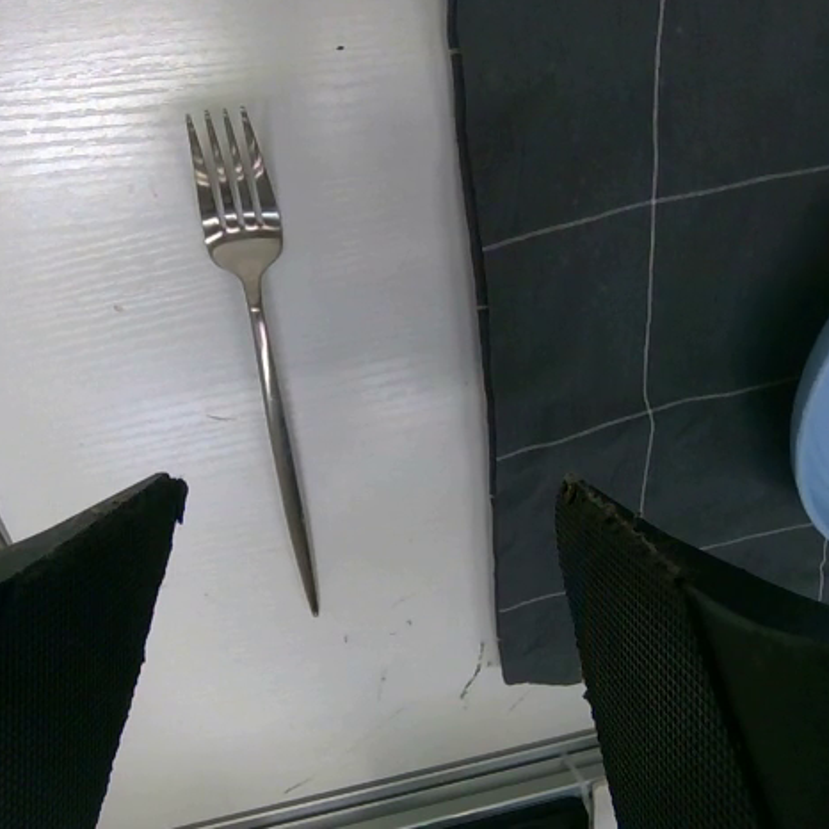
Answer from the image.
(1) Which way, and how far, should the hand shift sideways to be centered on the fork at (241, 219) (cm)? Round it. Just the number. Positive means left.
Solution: 5
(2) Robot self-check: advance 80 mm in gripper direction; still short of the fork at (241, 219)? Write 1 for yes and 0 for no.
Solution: 1
